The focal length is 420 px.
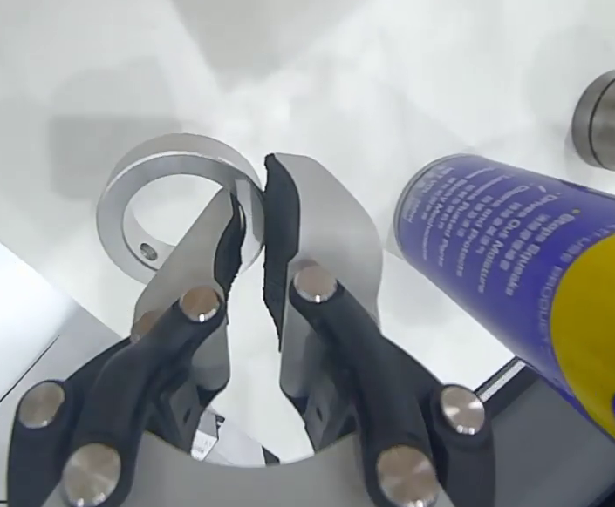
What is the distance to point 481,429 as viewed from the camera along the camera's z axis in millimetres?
74

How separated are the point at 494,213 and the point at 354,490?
0.12m

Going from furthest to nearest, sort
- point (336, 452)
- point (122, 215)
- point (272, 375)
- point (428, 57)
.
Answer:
point (272, 375), point (428, 57), point (122, 215), point (336, 452)

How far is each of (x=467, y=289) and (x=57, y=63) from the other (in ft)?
0.61

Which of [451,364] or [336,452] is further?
[451,364]

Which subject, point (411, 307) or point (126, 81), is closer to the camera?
point (126, 81)

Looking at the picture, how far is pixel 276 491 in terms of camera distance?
0.06m

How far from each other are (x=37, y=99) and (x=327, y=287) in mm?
150

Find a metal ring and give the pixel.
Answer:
(158, 180)

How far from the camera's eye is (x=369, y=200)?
0.21 m

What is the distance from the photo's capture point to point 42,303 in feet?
1.48

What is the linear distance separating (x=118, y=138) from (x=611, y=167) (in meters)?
0.24

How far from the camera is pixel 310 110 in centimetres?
18.5

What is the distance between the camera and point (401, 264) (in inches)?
9.01

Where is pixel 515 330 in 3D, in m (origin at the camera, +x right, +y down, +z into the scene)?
(0.066, 0.025, 0.146)

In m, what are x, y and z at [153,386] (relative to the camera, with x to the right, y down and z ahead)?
(-0.028, 0.023, 0.074)

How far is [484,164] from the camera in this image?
192 mm

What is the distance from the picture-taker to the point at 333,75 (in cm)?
18.1
